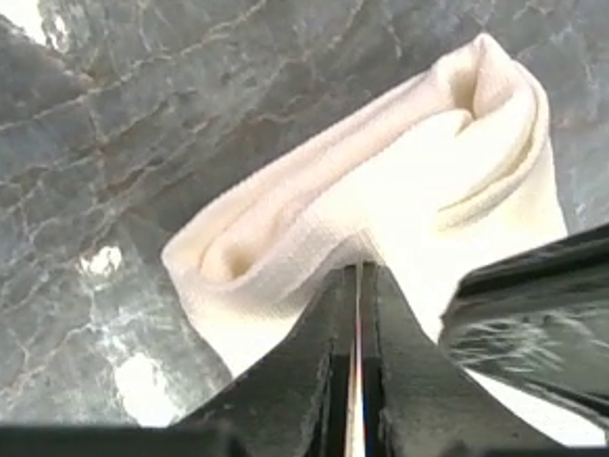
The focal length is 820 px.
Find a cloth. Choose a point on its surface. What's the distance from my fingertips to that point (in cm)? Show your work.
Where the fingertips would meet: at (357, 287), depth ≈ 14.9 cm
Cloth: at (430, 186), depth ≈ 16.4 cm
Ahead = object depth − fingertip depth = 16.4 − 14.9 = 1.5 cm
Right of the fingertips ≈ 1.4 cm
Down from the fingertips ≈ -1.8 cm
Straight-line distance = √(ahead² + right² + down²) = √(1.5² + 1.4² + (-1.8)²) = 2.7 cm
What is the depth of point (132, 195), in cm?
14.4
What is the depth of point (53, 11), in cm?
12.3
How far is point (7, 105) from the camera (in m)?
0.125
